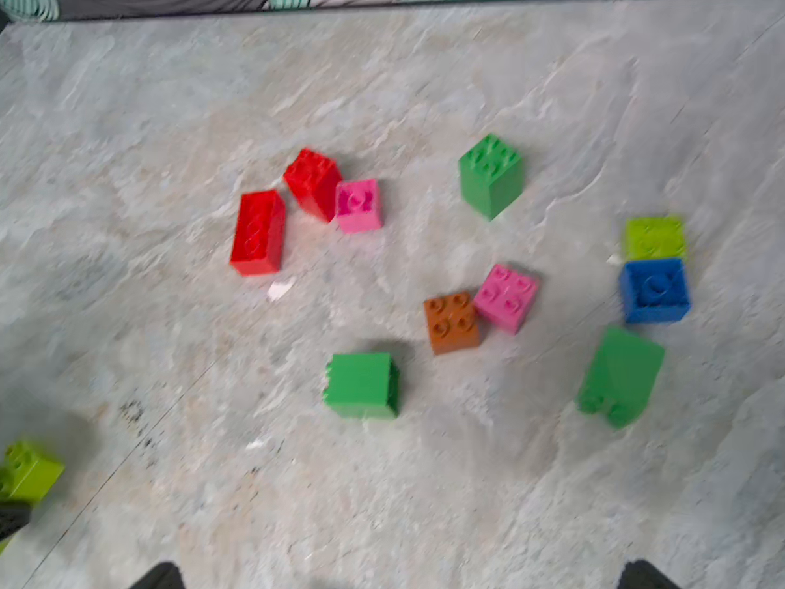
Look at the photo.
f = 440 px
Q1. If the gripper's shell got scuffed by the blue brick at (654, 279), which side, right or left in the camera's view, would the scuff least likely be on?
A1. left

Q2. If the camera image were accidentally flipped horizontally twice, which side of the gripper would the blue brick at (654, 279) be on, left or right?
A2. right

